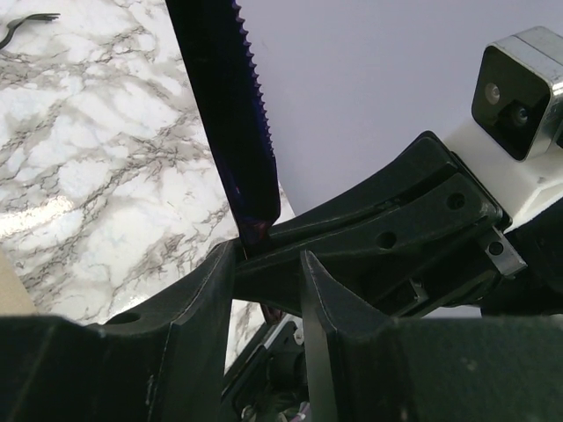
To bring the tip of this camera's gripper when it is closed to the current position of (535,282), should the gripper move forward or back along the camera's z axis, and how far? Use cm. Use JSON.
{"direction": "forward", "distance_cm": 6.7}

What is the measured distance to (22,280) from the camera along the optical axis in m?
0.335

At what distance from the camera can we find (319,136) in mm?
697

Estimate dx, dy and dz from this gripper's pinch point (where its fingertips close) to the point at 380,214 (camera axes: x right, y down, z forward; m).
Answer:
(0.051, -0.019, 0.011)

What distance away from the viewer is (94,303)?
0.384m

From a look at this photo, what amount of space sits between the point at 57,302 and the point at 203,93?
358 mm

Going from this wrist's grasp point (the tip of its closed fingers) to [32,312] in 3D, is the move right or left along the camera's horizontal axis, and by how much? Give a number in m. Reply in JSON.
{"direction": "left", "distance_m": 0.226}

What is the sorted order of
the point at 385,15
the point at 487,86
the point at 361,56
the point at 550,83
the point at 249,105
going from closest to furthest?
1. the point at 249,105
2. the point at 550,83
3. the point at 487,86
4. the point at 385,15
5. the point at 361,56

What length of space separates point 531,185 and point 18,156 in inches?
17.39

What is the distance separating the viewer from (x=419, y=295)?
0.538 feet

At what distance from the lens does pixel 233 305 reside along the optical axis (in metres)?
0.554

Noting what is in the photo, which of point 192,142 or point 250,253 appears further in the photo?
point 192,142

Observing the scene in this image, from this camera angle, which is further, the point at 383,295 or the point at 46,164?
the point at 46,164

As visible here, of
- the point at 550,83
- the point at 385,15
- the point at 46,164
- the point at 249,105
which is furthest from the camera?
the point at 385,15

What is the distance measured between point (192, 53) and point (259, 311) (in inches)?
21.89

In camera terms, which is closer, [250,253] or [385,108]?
[250,253]

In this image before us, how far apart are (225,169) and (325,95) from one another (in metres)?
0.592

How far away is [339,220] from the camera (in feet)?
0.531

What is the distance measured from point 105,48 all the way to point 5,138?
19.8cm

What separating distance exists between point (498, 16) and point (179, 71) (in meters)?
0.501

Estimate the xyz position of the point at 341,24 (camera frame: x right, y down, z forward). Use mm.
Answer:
(102, -335, 599)

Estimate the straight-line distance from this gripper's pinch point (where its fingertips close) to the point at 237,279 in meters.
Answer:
0.018

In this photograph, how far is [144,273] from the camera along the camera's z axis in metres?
0.442

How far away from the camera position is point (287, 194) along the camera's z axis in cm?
78.1

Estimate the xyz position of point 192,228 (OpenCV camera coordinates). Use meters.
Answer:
(-0.139, 0.020, 0.524)

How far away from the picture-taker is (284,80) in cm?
68.4

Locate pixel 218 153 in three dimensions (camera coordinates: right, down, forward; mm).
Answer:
(-21, -20, 112)
